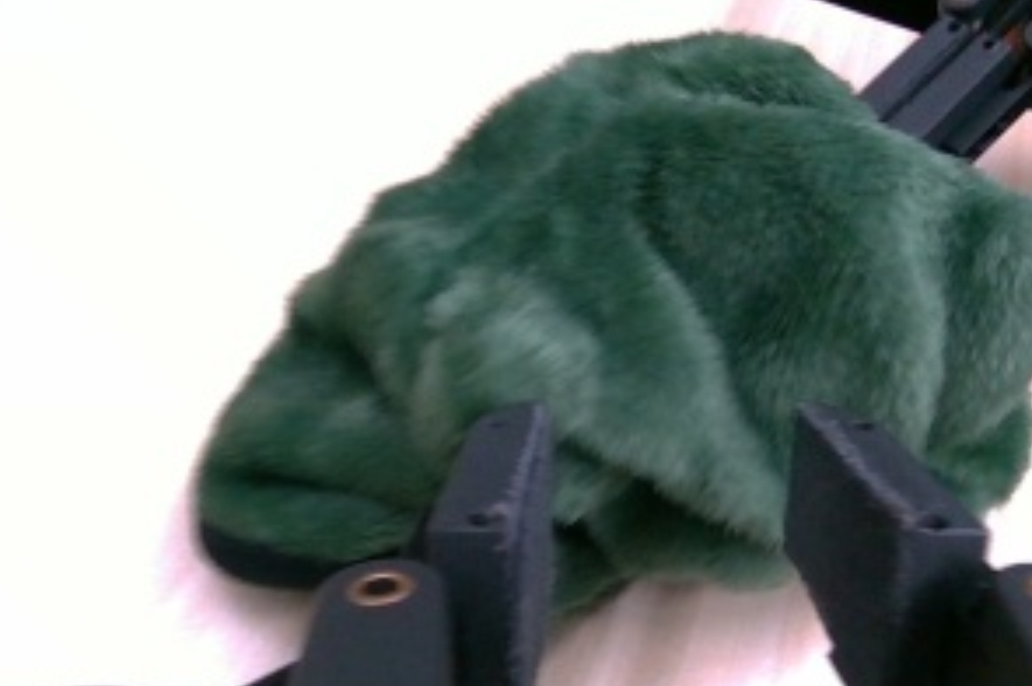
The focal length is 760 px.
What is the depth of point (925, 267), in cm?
13.6
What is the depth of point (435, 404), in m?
0.14
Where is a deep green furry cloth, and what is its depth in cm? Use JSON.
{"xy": [683, 257], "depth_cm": 14.2}
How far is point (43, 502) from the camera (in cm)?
16.3
